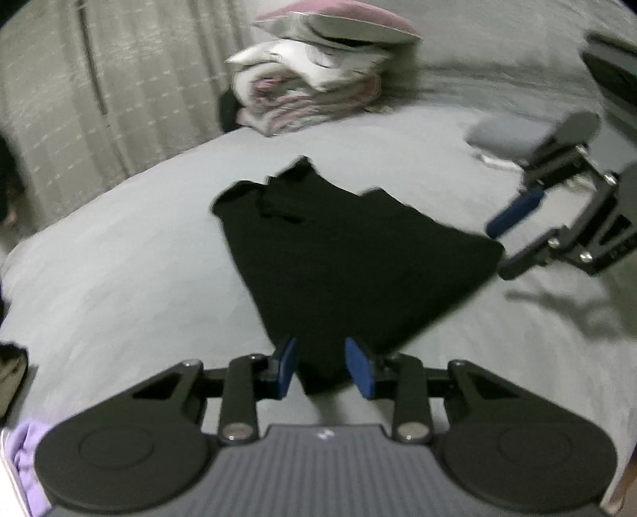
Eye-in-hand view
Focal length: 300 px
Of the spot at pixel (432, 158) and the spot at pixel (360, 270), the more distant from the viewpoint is the spot at pixel (432, 158).
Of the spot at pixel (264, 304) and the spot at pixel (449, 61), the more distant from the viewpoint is the spot at pixel (449, 61).
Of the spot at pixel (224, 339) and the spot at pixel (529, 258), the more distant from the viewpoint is the spot at pixel (224, 339).
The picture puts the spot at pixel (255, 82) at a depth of 0.838 m.
